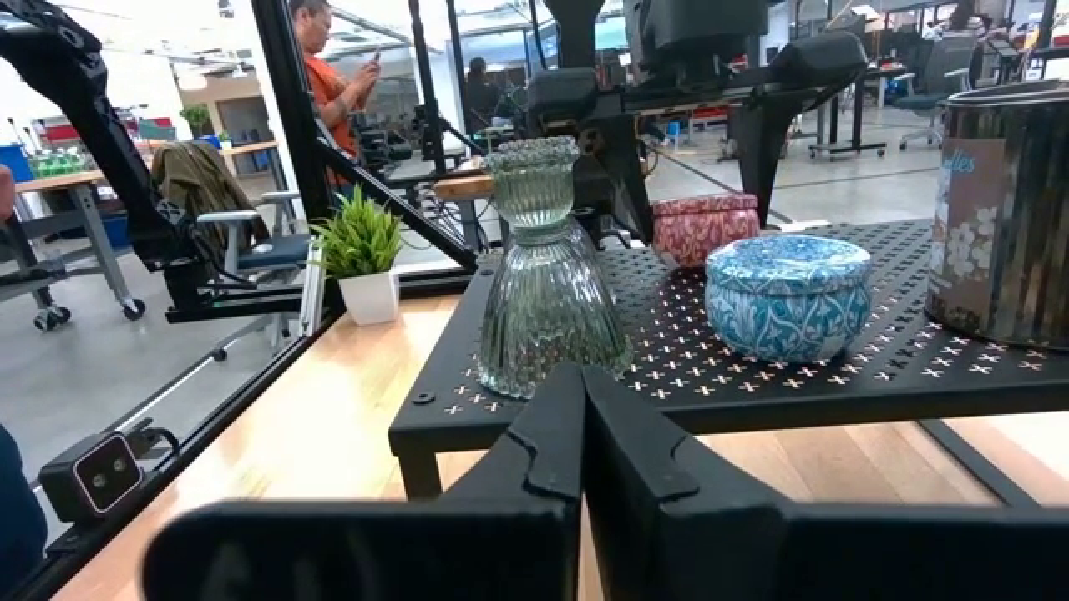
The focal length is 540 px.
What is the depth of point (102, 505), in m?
0.374
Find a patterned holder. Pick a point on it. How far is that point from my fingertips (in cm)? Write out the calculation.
Where the fingertips would meet: at (585, 394), depth ≈ 10.9 cm
Patterned holder: at (704, 222), depth ≈ 32.4 cm
Forward = object depth − fingertip depth = 32.4 − 10.9 = 21.5 cm
Right of the fingertips ≈ 9.2 cm
Down from the fingertips ≈ -6.6 cm
Straight-line distance = √(forward² + right² + down²) = √(21.5² + 9.2² + (-6.6)²) = 24.3 cm
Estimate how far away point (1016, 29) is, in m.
3.033
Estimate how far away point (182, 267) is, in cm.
76.6
